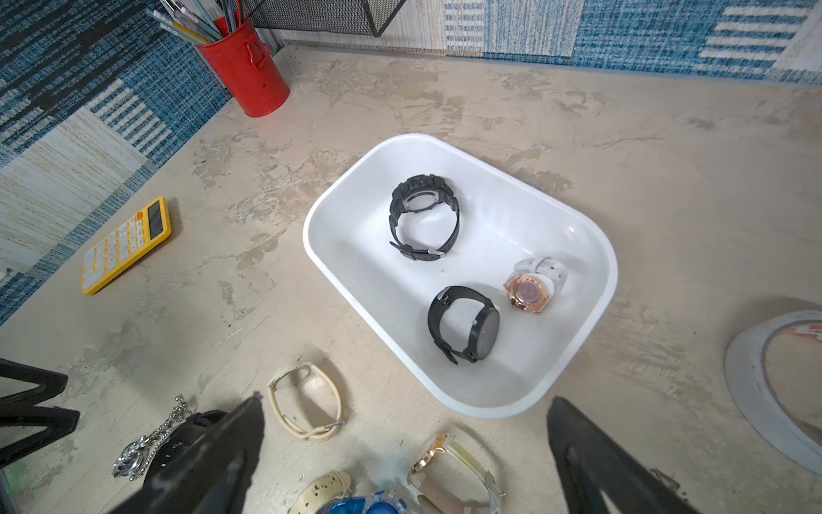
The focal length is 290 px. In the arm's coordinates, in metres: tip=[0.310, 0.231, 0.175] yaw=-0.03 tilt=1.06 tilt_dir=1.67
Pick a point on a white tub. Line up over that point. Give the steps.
White tub: at (515, 223)
Going straight down, the gripper lands at: (450, 440)
Error right in the picture ≈ 0.076 m
Error up in the picture ≈ 0.165 m
Picture right, in the arm's axes = (cos(yaw), sin(yaw)) = (cos(-0.03), sin(-0.03)) = (1.000, -0.030)
Picture up, in the arm's axes = (-sin(yaw), cos(yaw)) = (0.030, 1.000)
Move = error right × picture right + error up × picture up = 0.076 × (1.000, -0.030) + 0.165 × (0.030, 1.000) = (0.081, 0.163) m
Target = tip + move = (0.310, 0.231) + (0.081, 0.163) = (0.391, 0.394) m
Distance to move = √(0.081² + 0.163²) = 0.182 m
Already lined up (within 0.02 m)? 0.182 ≥ 0.02, so no
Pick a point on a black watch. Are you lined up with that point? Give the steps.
Black watch: at (421, 186)
Going straight down, the gripper lands at: (450, 440)
Error right in the picture ≈ -0.010 m
Error up in the picture ≈ 0.207 m
Picture right, in the arm's axes = (cos(yaw), sin(yaw)) = (cos(-0.03), sin(-0.03)) = (1.000, -0.030)
Picture up, in the arm's axes = (-sin(yaw), cos(yaw)) = (0.030, 1.000)
Move = error right × picture right + error up × picture up = -0.010 × (1.000, -0.030) + 0.207 × (0.030, 1.000) = (-0.004, 0.207) m
Target = tip + move = (0.310, 0.231) + (-0.004, 0.207) = (0.306, 0.438) m
Distance to move = √((-0.004)² + 0.207²) = 0.207 m
Lined up (within 0.02 m)? 0.207 ≥ 0.02, so no
